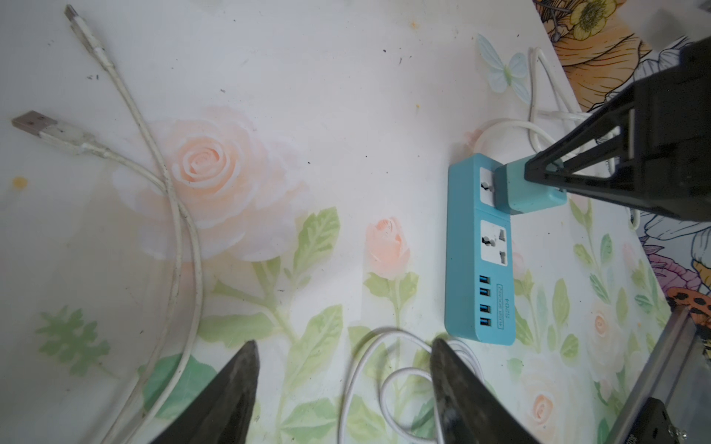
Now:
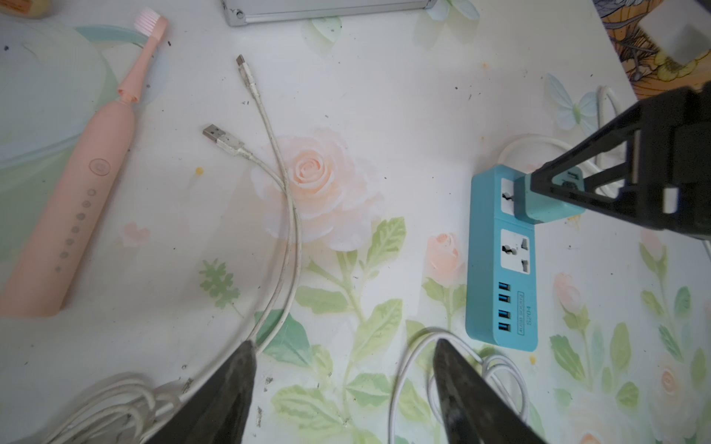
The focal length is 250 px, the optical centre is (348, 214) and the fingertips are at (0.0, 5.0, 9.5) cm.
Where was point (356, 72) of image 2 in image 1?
[259, 32]
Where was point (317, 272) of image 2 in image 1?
[227, 295]
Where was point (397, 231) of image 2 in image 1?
[328, 225]
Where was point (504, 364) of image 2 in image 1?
[460, 349]
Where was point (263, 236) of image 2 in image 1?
[140, 260]
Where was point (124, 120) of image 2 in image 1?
out of view
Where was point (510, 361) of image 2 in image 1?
[465, 345]
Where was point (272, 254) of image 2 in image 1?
[158, 283]
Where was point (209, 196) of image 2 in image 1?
[42, 217]
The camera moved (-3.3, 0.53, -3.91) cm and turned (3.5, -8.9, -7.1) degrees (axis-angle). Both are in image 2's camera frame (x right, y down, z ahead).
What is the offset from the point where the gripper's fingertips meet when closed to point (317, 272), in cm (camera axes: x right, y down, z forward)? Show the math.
Same point in image 1: (227, 295)
Lens distortion: small
With the camera's turn undone = (227, 295) rotated by (-3.5, 8.9, 7.1) degrees = (261, 294)
Disparity in x = 261 - 317 = -56 px
Pixels from centre = 261 - 348 = -87 px
Depth = (focal length * move right - pixels from centre * move ahead) / disparity = (250 * (-3.3) - (-87) * (-3.91)) / (-56) = (-825 - 340.17) / (-56) = -1165.17 / (-56) = 20.8 cm
Right of the camera ~ -2.6 cm
Down from the camera ~ 4.5 cm
From the fingertips = (right, down, depth) - fingertips = (-2.6, 4.5, 20.8) - (0.0, 5.0, 9.5) = (-2.6, -0.5, 11.3) cm
Is that point where the fingertips would close? no
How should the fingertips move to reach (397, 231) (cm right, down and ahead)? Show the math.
Same point in image 1: (328, 225)
Lens distortion: small
With the camera's turn undone = (328, 225) rotated by (-3.5, 8.9, 7.1) degrees = (365, 240)
Disparity in x = 365 - 397 = -32 px
Pixels from centre = 365 - 348 = 17 px
Depth = (focal length * move right - pixels from centre * move ahead) / disparity = (250 * (-3.3) - 17 * (-3.91)) / (-32) = (-825 - (-66.47)) / (-32) = -758.53 / (-32) = 23.7 cm
Right of the camera = (x - centre x) * depth / focal length = (397 - 348) * 23.7 / 250 = 4.6 cm
Down from the camera = (y - centre y) * depth / focal length = (231 - 214) * 23.7 / 250 = 1.6 cm
From the fingertips = (right, down, depth) - fingertips = (4.6, 1.6, 23.7) - (0.0, 5.0, 9.5) = (4.6, -3.4, 14.2) cm
Is that point where the fingertips would close? no
